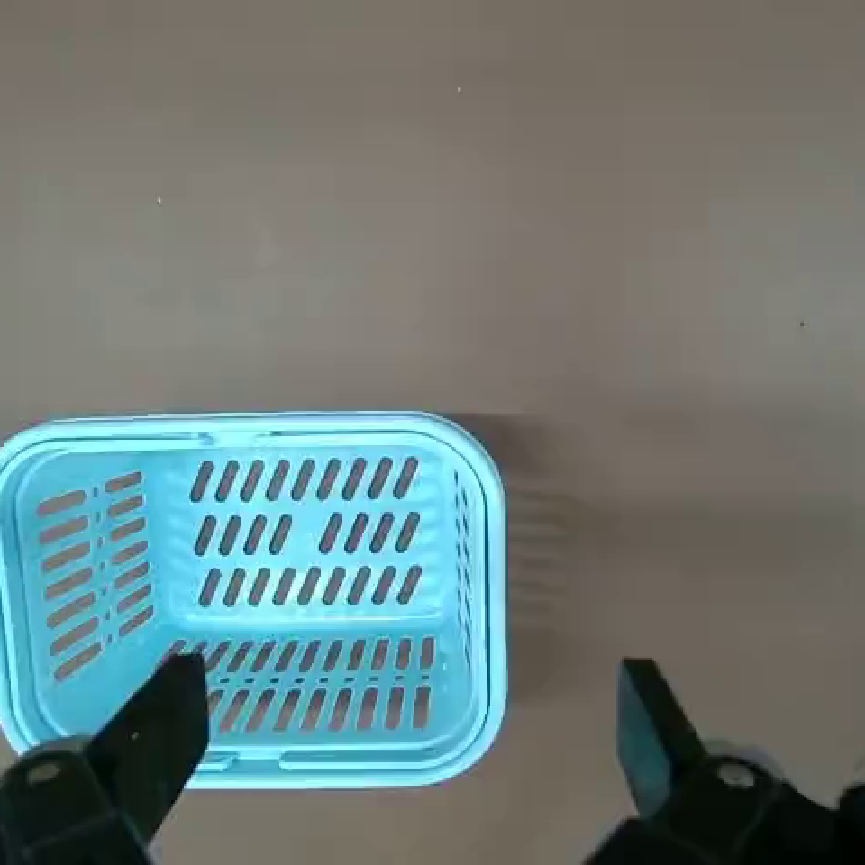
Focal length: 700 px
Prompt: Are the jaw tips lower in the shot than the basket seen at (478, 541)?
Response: Yes.

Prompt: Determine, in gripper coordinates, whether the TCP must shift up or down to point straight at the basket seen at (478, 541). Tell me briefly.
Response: Shift down.

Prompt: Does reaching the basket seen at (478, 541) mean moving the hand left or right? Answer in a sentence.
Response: Relative to the gripper, the basket seen at (478, 541) is on the right.

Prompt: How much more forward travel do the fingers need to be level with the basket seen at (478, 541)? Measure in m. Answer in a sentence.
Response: Measured along the approach axis, the fingertips are short of the basket seen at (478, 541) by 0.269 m.

